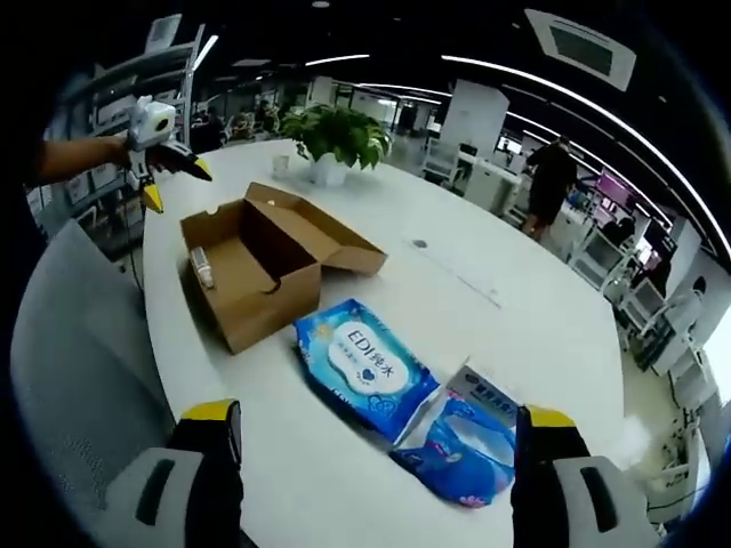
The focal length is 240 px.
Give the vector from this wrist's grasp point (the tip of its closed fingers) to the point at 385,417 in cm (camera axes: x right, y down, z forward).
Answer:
(-0.1, 7.9, 10.9)

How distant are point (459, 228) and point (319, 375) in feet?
2.12

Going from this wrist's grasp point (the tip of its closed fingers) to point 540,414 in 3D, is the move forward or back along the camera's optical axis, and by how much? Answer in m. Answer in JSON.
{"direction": "back", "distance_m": 0.048}

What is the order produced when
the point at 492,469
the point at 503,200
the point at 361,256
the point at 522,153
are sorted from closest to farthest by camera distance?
the point at 492,469 → the point at 361,256 → the point at 503,200 → the point at 522,153

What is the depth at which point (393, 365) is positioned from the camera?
285 millimetres

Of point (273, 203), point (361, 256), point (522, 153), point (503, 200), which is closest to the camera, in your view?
point (361, 256)

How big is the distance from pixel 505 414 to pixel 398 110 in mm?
6776

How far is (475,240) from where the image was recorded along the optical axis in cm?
69.4

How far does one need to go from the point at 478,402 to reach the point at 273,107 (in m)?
6.95

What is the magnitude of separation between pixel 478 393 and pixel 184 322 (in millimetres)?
438

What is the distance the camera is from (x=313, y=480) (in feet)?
0.64

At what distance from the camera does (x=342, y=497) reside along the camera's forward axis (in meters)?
0.18

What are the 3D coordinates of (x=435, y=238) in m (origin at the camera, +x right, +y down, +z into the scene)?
(0.164, -0.151, 0.638)

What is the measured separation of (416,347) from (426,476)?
0.19 meters

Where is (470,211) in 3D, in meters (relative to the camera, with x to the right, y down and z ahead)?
(0.383, -0.331, 0.895)

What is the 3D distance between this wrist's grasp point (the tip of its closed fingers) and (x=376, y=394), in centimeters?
14.1

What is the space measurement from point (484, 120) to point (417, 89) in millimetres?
1927

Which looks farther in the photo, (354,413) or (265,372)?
(265,372)

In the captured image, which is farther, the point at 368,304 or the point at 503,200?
the point at 503,200

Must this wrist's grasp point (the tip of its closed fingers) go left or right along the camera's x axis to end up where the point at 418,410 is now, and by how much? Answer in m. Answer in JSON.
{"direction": "right", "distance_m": 0.036}

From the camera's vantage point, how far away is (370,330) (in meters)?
0.32

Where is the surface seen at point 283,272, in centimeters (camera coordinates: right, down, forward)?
(-15.7, -3.5, 39.1)

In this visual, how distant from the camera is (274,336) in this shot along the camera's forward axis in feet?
1.05

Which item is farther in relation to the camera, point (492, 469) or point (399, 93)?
point (399, 93)

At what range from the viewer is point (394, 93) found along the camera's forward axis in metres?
4.69

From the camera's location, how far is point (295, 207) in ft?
1.81

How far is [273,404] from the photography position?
0.813 feet
